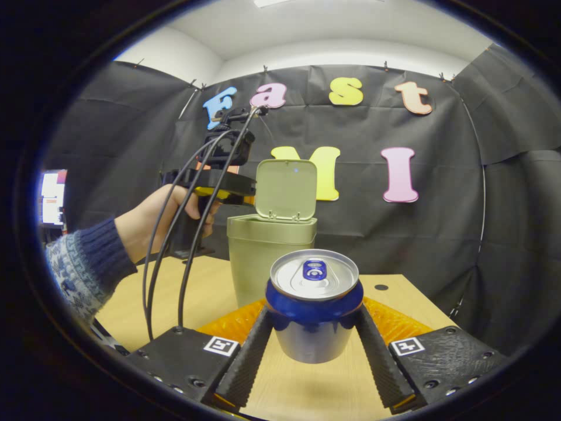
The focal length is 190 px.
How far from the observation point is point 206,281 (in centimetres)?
64.4

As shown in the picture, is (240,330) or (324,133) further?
(324,133)

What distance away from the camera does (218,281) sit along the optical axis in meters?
0.659

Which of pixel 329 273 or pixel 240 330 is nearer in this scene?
pixel 240 330

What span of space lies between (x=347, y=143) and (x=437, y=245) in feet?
2.374

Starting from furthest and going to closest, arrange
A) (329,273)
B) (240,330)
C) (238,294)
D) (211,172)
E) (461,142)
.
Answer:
(461,142) → (238,294) → (211,172) → (329,273) → (240,330)

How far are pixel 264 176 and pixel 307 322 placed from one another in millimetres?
543

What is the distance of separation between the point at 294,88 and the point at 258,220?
0.973 m

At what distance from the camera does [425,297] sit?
0.427m

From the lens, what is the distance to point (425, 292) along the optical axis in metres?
0.633

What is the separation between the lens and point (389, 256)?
731 millimetres

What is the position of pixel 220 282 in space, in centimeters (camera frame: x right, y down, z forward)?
(-24.6, 30.9, 65.3)

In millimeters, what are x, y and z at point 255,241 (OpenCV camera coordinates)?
(-57, 76, 407)

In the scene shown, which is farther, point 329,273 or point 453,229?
point 453,229

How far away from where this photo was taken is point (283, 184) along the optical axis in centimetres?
58.0

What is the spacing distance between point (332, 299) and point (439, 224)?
0.868 m

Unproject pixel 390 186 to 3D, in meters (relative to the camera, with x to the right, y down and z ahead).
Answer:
(0.488, -0.130, 0.724)

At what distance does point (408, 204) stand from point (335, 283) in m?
0.803

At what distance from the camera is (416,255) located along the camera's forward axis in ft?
2.196

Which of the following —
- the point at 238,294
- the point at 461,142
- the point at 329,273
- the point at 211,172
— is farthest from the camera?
the point at 461,142

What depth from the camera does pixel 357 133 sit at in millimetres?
807

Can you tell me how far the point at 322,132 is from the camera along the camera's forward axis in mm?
878

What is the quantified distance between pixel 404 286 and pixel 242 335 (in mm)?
745
